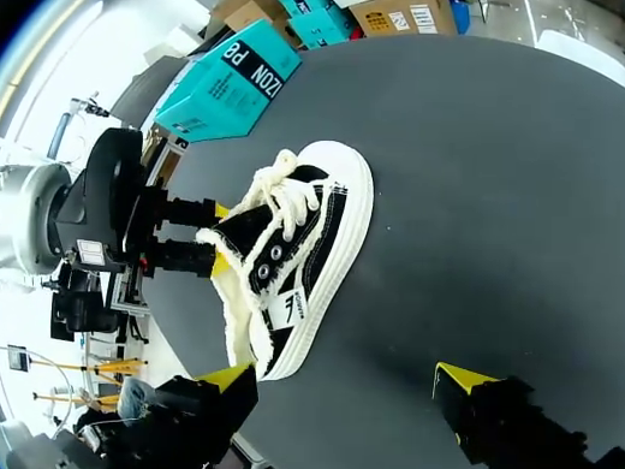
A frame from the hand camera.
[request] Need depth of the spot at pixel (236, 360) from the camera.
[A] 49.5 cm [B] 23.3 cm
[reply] [B] 23.3 cm
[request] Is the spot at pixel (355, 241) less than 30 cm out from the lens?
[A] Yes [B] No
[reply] [A] Yes
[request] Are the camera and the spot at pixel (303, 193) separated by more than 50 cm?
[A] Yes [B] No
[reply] [B] No
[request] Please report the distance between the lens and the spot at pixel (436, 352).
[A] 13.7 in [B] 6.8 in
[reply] [B] 6.8 in
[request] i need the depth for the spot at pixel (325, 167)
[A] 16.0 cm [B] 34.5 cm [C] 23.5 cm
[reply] [C] 23.5 cm
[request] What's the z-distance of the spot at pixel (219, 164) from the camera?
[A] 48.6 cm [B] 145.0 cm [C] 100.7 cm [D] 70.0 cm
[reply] [A] 48.6 cm
